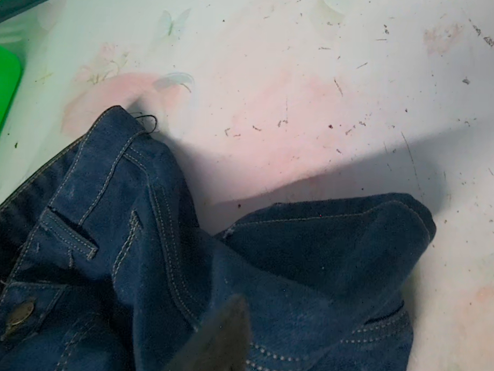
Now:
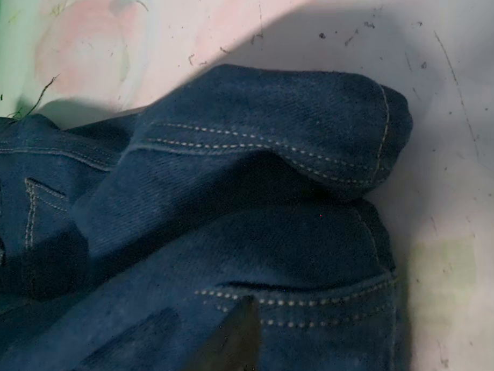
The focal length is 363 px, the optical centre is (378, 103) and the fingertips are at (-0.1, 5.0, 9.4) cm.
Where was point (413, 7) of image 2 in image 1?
[389, 116]
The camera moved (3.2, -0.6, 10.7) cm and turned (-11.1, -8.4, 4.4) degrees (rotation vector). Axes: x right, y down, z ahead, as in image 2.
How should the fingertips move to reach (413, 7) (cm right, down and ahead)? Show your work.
Same point in image 1: (389, 116)
Lens distortion: small, but non-square pixels can throw off triangulation
Depth by eye ≈ 15.7 cm
Right of the camera ≈ 1.5 cm
Down from the camera ≈ -3.9 cm
Offset = (right, down, depth) - fingertips = (1.5, -3.9, 15.7) - (-0.1, 5.0, 9.4) = (1.6, -8.9, 6.3) cm
Between the fingers? no
